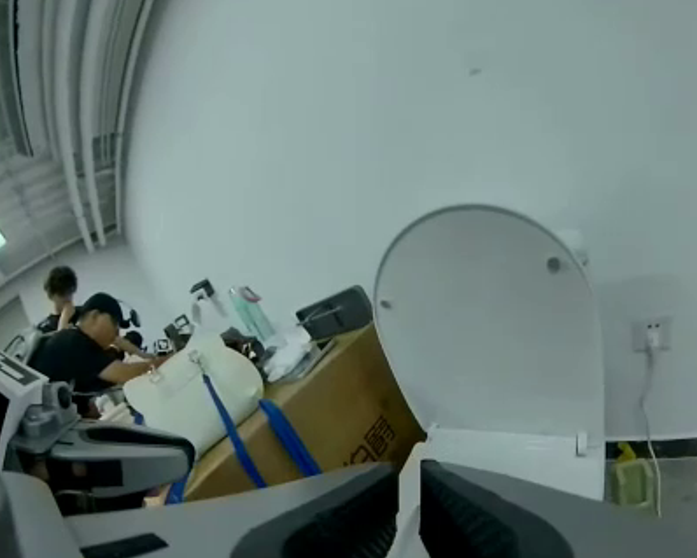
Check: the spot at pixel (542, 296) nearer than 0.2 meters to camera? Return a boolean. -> False
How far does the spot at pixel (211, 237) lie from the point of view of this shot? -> 137.8 centimeters or so.
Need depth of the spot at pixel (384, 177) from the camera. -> Roughly 62.5 centimeters.
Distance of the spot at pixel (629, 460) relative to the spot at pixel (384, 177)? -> I'd say 95.1 centimeters.
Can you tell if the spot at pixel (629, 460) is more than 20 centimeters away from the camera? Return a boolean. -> True
